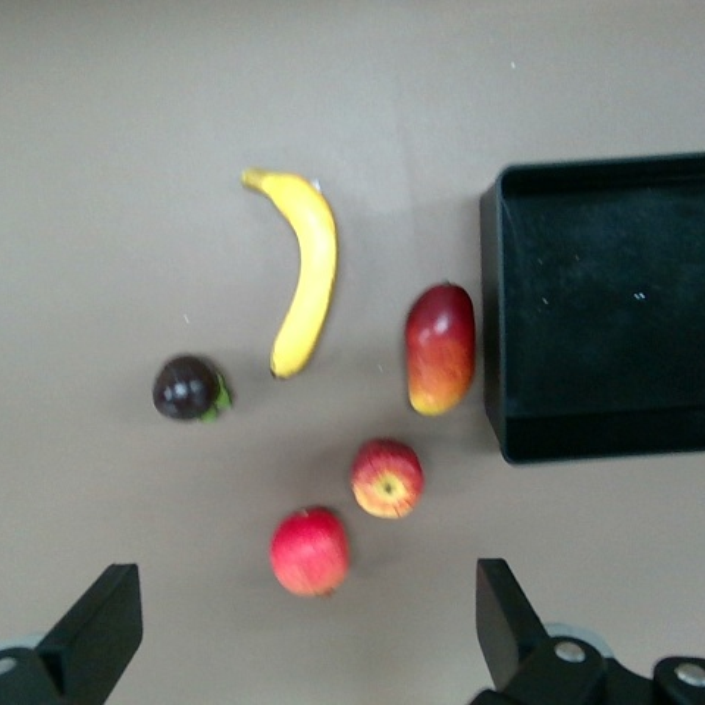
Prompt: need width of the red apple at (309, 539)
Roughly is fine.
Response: About 3 inches.

